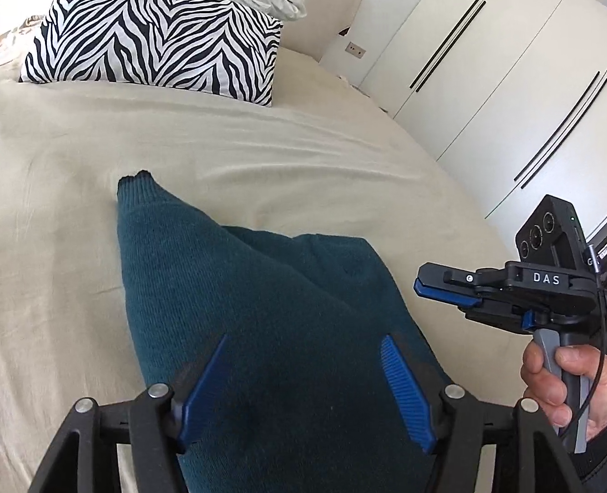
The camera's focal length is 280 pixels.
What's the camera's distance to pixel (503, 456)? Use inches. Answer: 1.9in
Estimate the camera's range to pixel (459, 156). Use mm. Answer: 1436mm
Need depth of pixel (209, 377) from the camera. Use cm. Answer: 8.2cm
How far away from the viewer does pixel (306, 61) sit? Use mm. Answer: 1164mm
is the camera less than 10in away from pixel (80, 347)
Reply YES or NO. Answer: YES
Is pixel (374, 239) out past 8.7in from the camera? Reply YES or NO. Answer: YES
